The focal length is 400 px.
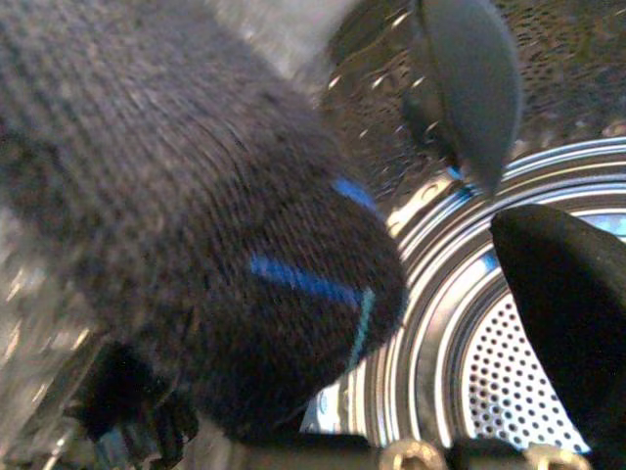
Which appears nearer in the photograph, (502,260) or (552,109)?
(502,260)

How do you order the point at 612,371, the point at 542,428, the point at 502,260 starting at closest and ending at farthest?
1. the point at 612,371
2. the point at 502,260
3. the point at 542,428

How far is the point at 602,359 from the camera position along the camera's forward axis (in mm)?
69

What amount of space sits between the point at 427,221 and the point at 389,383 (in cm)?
20.1

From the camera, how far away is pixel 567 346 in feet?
0.25

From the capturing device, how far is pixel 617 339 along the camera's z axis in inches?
2.58

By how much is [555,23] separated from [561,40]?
0.02 metres

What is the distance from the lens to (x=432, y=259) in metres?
0.49

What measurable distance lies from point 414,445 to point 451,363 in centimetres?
47.6

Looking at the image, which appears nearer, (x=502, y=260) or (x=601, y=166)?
(x=502, y=260)

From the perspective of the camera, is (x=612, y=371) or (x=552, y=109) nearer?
(x=612, y=371)

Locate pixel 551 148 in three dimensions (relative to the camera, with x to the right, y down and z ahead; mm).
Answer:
(286, -99, 471)

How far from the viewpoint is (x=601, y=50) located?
0.40 metres

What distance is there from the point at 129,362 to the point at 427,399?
48.0cm

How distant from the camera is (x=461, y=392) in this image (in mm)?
475

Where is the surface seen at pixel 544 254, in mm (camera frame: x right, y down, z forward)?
(48, 5, 81)

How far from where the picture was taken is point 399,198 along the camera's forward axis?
1.590 feet

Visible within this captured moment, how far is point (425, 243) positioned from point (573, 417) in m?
0.43

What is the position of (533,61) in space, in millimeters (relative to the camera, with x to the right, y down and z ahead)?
(229, -176, 408)

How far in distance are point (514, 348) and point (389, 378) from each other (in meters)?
0.15

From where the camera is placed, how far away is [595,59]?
15.83 inches

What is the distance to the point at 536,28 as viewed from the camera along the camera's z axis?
0.38 meters

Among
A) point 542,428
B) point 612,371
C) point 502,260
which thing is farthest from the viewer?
point 542,428
